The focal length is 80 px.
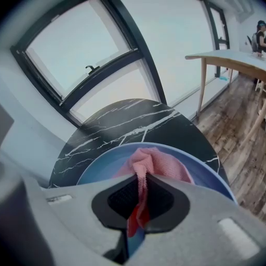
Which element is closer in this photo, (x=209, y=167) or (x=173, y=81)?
(x=209, y=167)

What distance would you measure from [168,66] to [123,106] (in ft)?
2.685

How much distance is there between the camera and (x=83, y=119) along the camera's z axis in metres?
0.767

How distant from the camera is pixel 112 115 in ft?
1.018

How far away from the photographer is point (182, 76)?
76.0 centimetres

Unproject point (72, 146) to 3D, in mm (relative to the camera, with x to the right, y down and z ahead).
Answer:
(-330, 73, 372)

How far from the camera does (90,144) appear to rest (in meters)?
0.268

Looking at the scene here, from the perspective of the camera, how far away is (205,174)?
0.224ft

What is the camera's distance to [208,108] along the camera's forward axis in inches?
32.15

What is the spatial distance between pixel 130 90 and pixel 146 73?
0.245 metres

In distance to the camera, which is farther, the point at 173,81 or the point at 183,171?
the point at 173,81

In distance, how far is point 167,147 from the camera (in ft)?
0.372

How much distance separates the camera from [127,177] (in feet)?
0.292

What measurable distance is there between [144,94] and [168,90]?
30.6 centimetres

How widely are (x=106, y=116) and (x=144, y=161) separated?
0.965ft

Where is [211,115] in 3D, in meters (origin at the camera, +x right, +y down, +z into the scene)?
(1.056, -0.241, 0.740)

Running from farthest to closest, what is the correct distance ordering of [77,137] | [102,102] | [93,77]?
[102,102] → [93,77] → [77,137]
